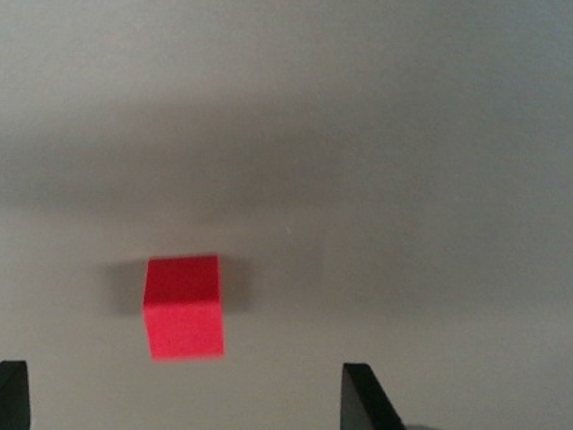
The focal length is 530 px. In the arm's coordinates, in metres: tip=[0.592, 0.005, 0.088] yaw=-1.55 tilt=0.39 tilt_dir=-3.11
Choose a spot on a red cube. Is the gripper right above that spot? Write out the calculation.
Red cube: pixel (184, 306)
Going straight down, the gripper lands at: (195, 233)
Error right in the picture: about -0.004 m
Error up in the picture: about -0.017 m
Picture right, in the arm's axes = (cos(yaw), sin(yaw)) = (cos(-1.55), sin(-1.55)) = (0.021, -1.000)
Picture up, in the arm's axes = (-sin(yaw), cos(yaw)) = (1.000, 0.021)
Move = error right * picture right + error up * picture up = -0.004 * (0.021, -1.000) + (-0.017) * (1.000, 0.021) = (-0.017, 0.004) m
Goal = tip + move = (0.592, 0.005) + (-0.017, 0.004) = (0.575, 0.009) m
Distance to move = sqrt((-0.017)^2 + 0.004^2) = 0.017 m
Lined up (within 0.02 m)? 0.017 < 0.02, so yes
